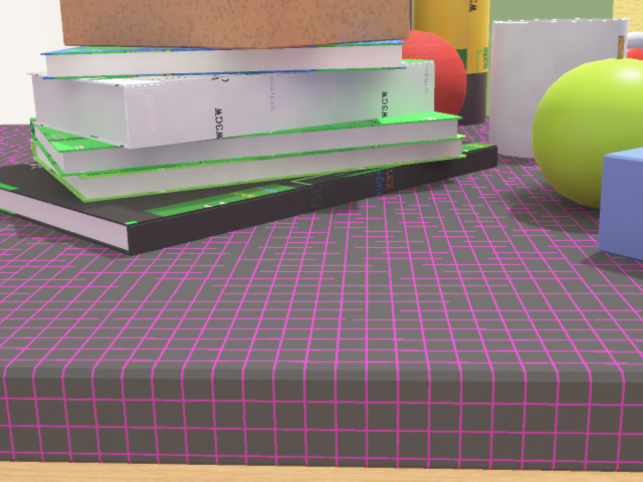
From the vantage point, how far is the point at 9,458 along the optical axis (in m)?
0.234

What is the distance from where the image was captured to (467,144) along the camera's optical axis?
50.2 cm

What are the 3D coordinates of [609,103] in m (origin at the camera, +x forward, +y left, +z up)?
(0.357, -0.119, 0.057)

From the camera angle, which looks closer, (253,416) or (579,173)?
(253,416)

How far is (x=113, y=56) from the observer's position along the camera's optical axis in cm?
39.9

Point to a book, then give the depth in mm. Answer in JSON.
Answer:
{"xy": [226, 102], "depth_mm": 388}

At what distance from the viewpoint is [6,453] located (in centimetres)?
23.4

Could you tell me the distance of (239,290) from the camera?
0.289 m

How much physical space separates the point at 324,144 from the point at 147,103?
92 mm

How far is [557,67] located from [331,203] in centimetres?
18.6

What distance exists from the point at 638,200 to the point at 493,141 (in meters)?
0.246

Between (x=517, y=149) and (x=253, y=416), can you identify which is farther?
(x=517, y=149)

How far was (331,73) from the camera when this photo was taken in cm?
42.1

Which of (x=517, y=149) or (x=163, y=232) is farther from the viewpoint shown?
(x=517, y=149)

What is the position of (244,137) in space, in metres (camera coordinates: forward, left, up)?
(0.398, 0.036, 0.048)

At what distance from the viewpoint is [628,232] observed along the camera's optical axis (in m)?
0.314

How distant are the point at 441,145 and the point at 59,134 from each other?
0.195m

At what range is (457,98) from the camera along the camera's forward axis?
1.896 feet
